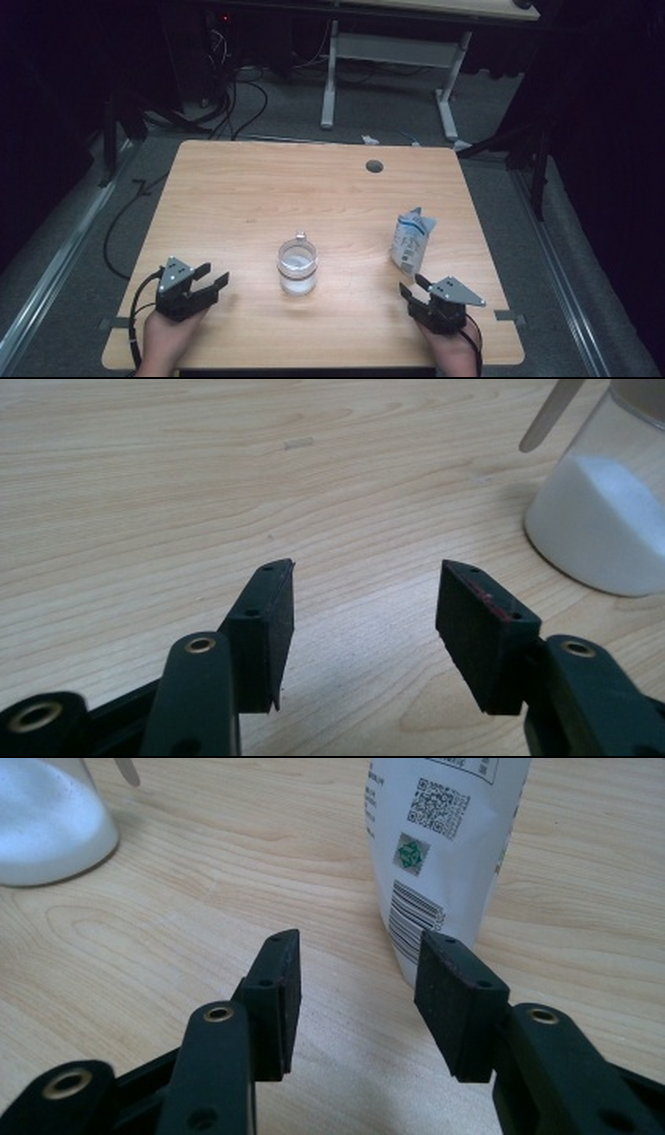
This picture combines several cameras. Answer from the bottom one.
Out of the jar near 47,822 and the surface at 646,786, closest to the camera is the jar near 47,822.
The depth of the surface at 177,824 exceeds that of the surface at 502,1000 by 18cm.
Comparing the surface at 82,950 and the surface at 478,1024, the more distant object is the surface at 82,950.
